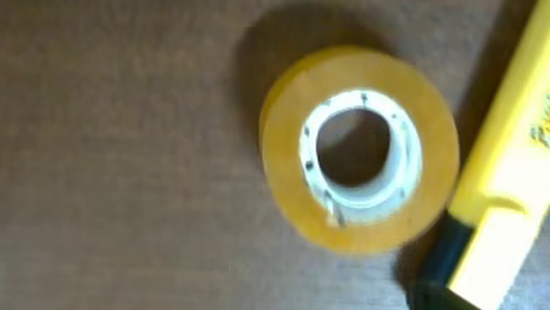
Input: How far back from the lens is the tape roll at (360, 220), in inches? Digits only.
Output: 6
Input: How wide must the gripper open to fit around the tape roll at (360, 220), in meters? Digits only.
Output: 0.05
